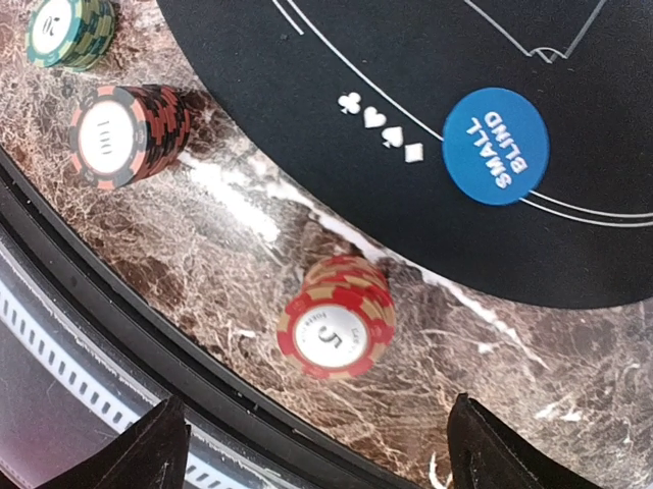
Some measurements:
**Please tell me the depth of pixel column 582, row 146 as seen from the camera.
[A] 20.3 cm
[B] 33.3 cm
[C] 12.3 cm
[D] 54.7 cm**
[C]

**Is the distance from the camera to pixel column 271, row 384 smaller than the distance from the camera to pixel column 444, row 17?
[A] Yes
[B] No**
[B]

**please estimate depth for pixel column 571, row 51
[A] 11.1 cm
[B] 6.5 cm**
[A]

